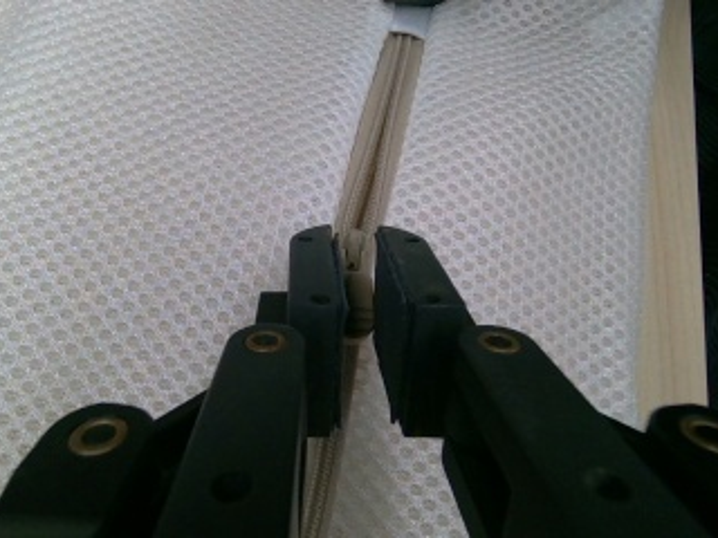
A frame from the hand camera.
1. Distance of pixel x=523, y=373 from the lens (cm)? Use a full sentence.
Measured from the camera, pixel x=523, y=373 is 6.8 cm away.
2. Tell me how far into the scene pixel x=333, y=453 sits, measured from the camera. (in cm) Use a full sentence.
Measured from the camera, pixel x=333, y=453 is 11.7 cm away.
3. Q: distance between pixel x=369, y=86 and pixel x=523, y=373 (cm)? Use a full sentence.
Between pixel x=369, y=86 and pixel x=523, y=373, the distance is 11.0 cm.
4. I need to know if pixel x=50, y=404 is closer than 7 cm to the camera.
No
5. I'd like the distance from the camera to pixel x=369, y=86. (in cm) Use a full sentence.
Seen from the camera, pixel x=369, y=86 lies at a depth of 15.0 cm.
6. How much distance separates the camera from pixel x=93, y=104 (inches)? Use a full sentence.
The camera sees pixel x=93, y=104 at a depth of 5.2 in.
